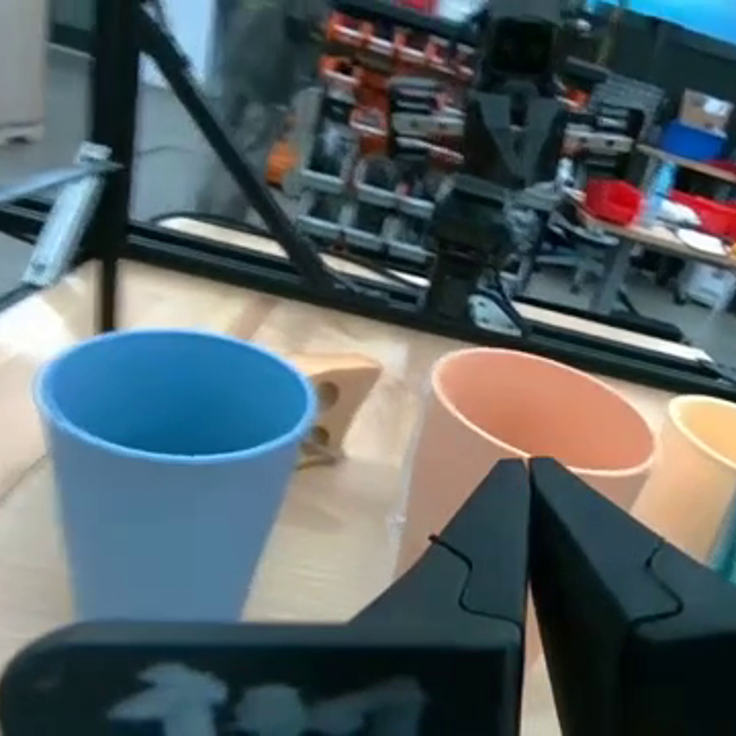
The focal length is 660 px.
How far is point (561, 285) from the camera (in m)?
3.64
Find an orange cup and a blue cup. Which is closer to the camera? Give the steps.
Orange cup: at (681, 477), depth: about 32.2 cm
Blue cup: at (176, 407), depth: about 24.9 cm
Depths: 24.9 < 32.2
Closer to the camera: blue cup
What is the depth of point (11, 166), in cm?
337.8
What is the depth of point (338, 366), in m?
0.34
